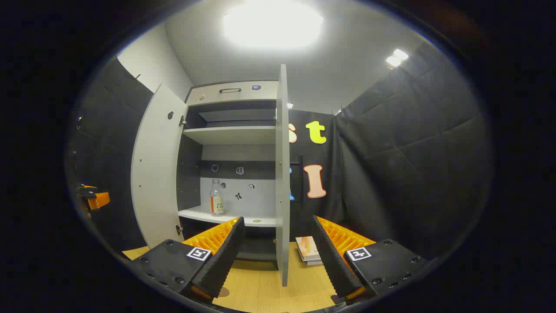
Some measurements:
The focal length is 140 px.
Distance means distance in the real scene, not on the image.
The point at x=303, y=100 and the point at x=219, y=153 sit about 142cm from each other.
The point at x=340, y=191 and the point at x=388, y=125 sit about 74cm from each other.
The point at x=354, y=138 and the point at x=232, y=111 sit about 99cm from each other.
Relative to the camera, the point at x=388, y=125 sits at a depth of 70cm.
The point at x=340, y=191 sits 112cm from the camera.
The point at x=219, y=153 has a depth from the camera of 83cm.
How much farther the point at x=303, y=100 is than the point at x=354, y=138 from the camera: 63cm.
